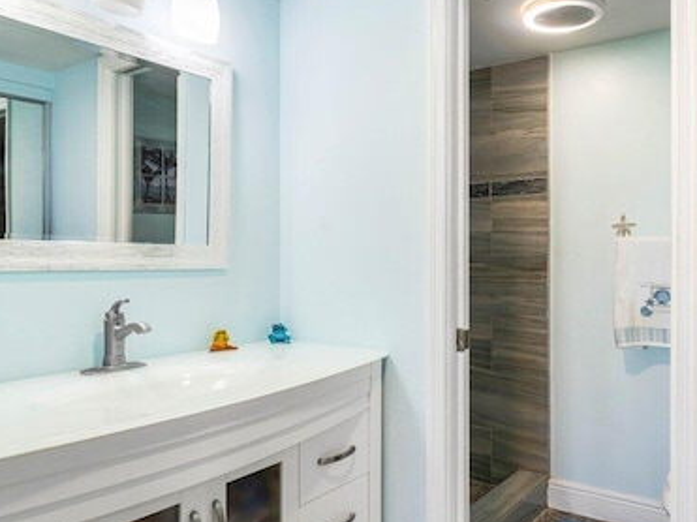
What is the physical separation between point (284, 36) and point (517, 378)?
6.10 feet

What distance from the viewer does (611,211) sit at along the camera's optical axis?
2.25m

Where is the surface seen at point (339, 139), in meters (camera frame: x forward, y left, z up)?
(1.86, 0.02, 0.41)

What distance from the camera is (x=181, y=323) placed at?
1.81m

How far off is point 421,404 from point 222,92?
1.21 metres

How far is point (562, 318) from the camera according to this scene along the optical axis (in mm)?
2419

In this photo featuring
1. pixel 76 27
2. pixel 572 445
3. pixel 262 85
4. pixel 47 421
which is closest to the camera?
pixel 47 421

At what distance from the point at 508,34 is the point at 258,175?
1.25m

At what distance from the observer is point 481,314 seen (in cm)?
278

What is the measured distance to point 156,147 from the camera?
1.77m

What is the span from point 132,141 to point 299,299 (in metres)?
0.73

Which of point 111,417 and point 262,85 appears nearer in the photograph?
point 111,417

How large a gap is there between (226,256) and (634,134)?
175 cm

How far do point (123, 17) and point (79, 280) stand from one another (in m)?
0.75

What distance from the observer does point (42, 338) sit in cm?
154

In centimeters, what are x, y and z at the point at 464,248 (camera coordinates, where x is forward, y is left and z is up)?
(160, -36, 4)

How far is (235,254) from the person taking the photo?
6.38ft

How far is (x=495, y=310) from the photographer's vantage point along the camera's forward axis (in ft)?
8.89

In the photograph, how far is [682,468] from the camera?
3.70ft

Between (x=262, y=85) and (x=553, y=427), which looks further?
(x=553, y=427)

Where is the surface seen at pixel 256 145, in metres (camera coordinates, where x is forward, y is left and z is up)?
(2.00, 0.31, 0.41)

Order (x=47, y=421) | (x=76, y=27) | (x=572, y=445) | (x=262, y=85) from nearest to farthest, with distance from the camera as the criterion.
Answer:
(x=47, y=421), (x=76, y=27), (x=262, y=85), (x=572, y=445)
